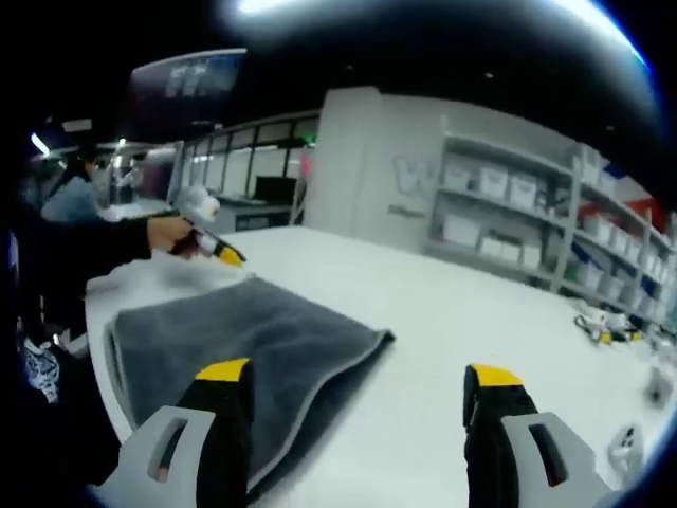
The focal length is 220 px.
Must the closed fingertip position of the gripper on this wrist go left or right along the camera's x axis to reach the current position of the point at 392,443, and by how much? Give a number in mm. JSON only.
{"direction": "right", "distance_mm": 29}

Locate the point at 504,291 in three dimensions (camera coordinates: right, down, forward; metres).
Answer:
(0.584, 0.106, 0.723)

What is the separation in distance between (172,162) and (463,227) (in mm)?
2402

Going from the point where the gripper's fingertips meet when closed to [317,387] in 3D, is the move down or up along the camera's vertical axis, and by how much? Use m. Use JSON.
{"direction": "down", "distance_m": 0.063}

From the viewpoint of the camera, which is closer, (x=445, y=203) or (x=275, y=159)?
(x=445, y=203)

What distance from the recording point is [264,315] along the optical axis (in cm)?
32.9

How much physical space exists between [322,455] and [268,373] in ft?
0.37

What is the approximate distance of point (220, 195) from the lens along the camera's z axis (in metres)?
2.74

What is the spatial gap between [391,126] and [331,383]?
306.8cm

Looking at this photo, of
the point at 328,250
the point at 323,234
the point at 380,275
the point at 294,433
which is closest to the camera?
the point at 294,433

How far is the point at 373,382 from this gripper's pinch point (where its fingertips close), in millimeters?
160

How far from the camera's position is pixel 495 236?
231.2 centimetres

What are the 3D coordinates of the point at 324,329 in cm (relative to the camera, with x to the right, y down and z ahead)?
(-4.2, 9.8, 32.4)

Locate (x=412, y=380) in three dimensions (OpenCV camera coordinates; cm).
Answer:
(8.0, 15.6, 26.6)

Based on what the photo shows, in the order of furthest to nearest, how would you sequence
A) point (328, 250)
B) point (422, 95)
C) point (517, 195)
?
point (422, 95) → point (517, 195) → point (328, 250)

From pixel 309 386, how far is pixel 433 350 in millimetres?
224

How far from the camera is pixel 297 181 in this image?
2.83 m

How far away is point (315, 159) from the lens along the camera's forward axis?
2865 millimetres

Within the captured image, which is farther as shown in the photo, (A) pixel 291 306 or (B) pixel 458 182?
(B) pixel 458 182

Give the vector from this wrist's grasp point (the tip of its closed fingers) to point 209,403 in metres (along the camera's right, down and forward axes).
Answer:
(-0.064, -0.004, -0.069)

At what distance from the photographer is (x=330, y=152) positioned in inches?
109.44

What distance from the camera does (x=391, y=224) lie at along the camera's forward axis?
9.204 ft

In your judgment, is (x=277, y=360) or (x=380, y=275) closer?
(x=277, y=360)

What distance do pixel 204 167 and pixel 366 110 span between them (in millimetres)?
4716

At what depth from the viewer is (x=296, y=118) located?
349.9cm

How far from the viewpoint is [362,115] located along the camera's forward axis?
2.55 m

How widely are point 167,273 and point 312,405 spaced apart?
471 millimetres
